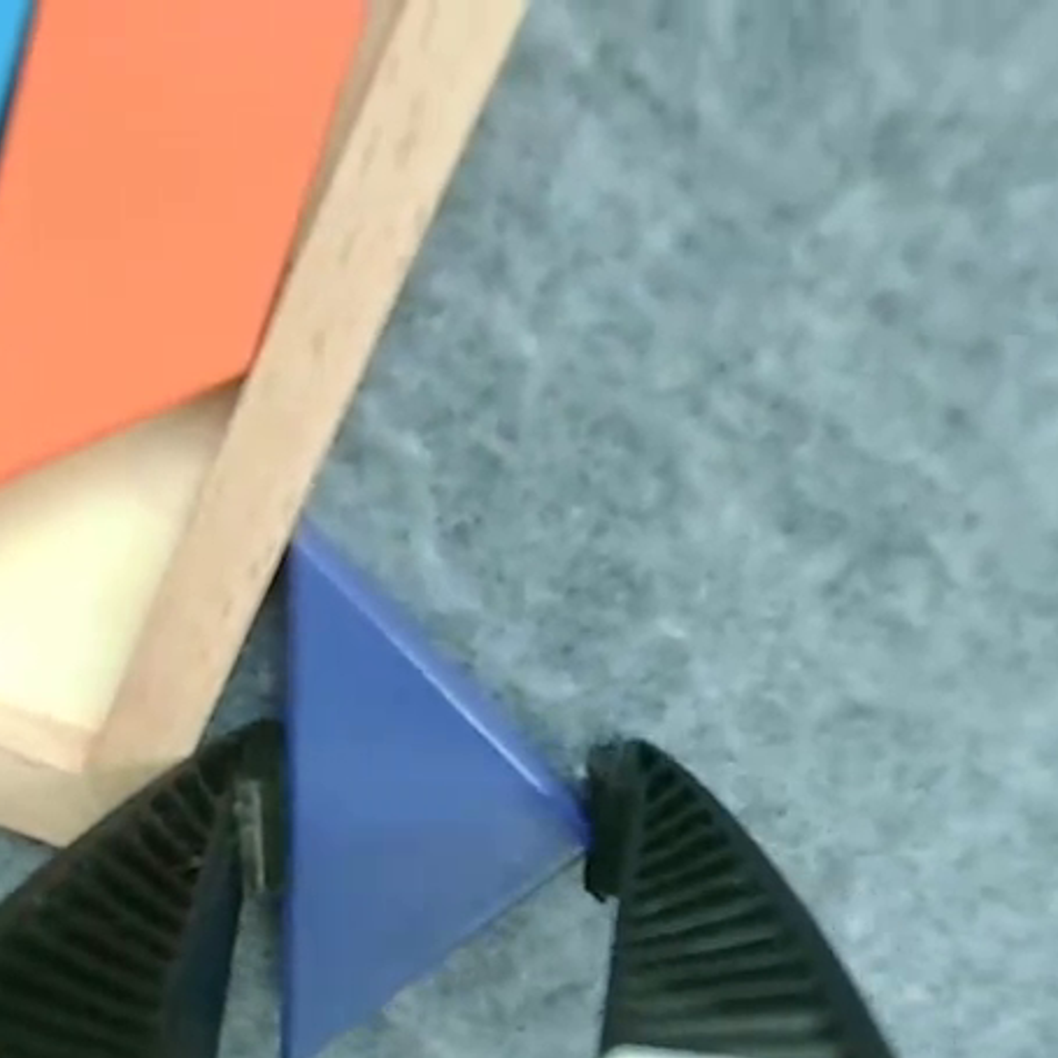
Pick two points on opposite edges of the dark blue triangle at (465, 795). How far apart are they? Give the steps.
Real size ≈ 3.1 cm
Endpoints: (287, 793), (582, 797)
Apparent size = sqrt((582 - 287)^2 + (797 - 793)^2) = 295 px
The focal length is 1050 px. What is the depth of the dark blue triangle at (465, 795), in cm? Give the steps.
Depth = focal length * real size / apparent size = 1050 * 3.1 / 295 = 11.0 cm
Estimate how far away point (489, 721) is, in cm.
10.8
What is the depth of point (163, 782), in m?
0.105
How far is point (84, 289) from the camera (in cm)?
9.4
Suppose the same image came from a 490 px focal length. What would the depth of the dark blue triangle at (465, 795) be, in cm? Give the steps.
Depth = focal length * real size / apparent size = 490 * 3.1 / 295 = 5.1 cm
